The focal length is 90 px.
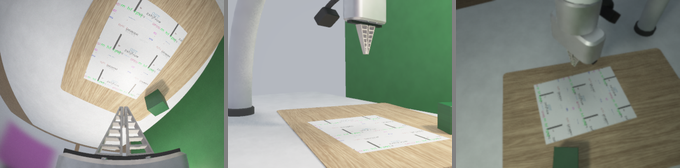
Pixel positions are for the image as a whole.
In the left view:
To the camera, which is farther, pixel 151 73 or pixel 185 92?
pixel 185 92

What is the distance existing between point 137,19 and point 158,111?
297 millimetres

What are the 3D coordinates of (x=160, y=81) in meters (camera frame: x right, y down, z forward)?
(0.168, -0.009, 0.297)

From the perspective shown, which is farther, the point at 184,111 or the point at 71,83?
the point at 184,111

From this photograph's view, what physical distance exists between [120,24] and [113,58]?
98 millimetres

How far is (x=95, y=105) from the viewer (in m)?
0.40

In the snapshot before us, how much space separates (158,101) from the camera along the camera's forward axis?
0.925 ft

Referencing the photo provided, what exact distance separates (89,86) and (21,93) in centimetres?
52.8

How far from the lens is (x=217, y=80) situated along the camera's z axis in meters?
0.28

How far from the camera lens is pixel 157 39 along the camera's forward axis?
217 mm

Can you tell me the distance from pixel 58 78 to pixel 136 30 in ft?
1.03

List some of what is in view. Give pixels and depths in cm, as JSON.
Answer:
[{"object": "cube", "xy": [156, 103], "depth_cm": 28.3}]

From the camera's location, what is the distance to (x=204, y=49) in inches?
7.82

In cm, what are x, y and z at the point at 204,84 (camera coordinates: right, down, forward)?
(55.6, 0.3, 37.1)

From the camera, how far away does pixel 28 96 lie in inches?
16.85

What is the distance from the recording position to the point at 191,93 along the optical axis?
0.47 m

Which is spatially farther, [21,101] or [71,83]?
[21,101]

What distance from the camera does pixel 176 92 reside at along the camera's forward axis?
325 mm
